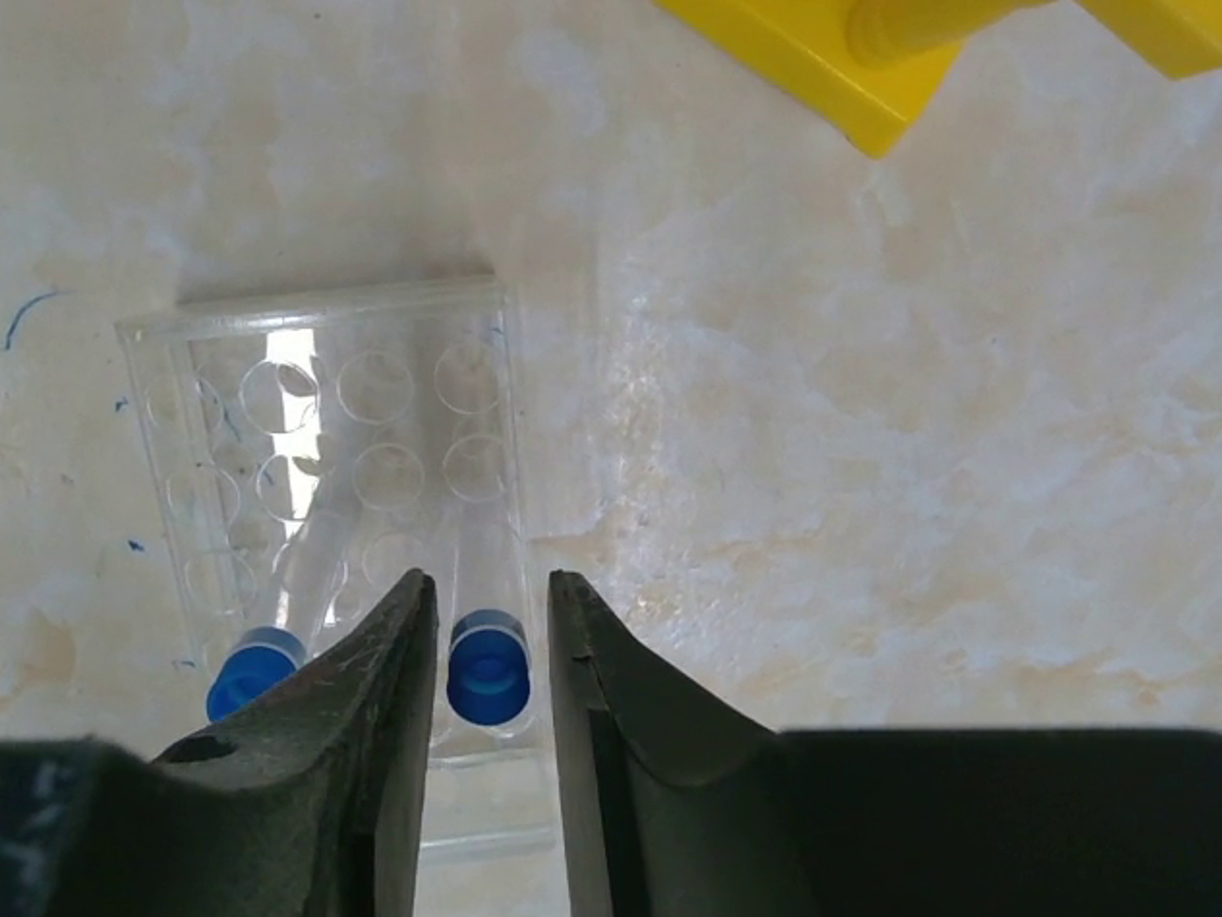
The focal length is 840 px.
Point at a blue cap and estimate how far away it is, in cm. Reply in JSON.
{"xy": [486, 687], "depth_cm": 12.7}
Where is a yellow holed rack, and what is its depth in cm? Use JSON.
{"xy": [851, 53], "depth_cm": 17.2}
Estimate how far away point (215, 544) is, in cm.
20.7
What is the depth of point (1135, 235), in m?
0.203
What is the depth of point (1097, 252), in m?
0.204
